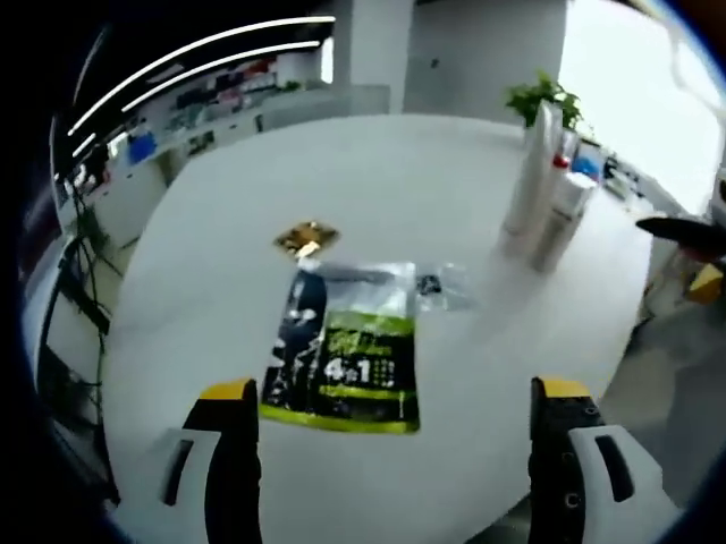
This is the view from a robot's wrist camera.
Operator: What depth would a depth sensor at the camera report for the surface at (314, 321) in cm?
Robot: The camera's distance to the surface at (314, 321) comes out to 19.4 centimetres.
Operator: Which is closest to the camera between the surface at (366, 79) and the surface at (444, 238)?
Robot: From the camera's viewpoint, the closer of the surface at (366, 79) and the surface at (444, 238) is the surface at (444, 238).
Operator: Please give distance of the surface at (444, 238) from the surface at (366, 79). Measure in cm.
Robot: Taking depth into account, the surface at (444, 238) and the surface at (366, 79) are 266.7 centimetres apart.
